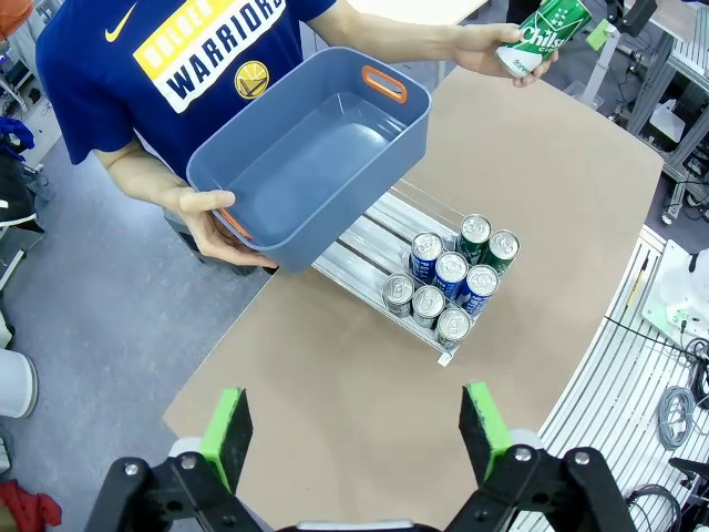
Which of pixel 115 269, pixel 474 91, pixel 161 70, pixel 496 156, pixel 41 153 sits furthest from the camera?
pixel 41 153

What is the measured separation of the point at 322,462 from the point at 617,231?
0.768 metres

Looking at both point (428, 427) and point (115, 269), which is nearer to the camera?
point (428, 427)

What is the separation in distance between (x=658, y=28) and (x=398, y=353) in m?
3.391

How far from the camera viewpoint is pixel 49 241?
2.035 metres

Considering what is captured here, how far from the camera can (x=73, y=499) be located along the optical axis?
145.6cm

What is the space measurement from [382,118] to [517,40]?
0.742 ft

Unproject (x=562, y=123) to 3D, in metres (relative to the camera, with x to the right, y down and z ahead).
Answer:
(0.501, -0.352, 0.836)

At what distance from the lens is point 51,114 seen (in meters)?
2.520

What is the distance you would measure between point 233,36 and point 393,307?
0.503 meters

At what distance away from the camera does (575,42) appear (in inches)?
81.70

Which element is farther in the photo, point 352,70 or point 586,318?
point 586,318

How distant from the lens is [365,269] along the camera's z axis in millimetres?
775

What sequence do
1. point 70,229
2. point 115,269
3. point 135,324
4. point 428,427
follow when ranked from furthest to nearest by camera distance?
point 70,229 > point 115,269 > point 135,324 > point 428,427

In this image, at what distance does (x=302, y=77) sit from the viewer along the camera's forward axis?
0.511 meters

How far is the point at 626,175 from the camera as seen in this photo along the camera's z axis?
0.774 m

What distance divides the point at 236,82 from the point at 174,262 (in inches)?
58.91

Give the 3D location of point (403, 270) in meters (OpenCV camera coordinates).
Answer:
(0.092, 0.004, 0.763)

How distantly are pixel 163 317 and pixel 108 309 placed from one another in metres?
0.380

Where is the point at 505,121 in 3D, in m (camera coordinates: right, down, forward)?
(0.352, -0.347, 0.851)

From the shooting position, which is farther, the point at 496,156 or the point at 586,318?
the point at 496,156

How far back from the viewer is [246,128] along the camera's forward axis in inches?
19.75

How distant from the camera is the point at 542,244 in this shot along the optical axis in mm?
749
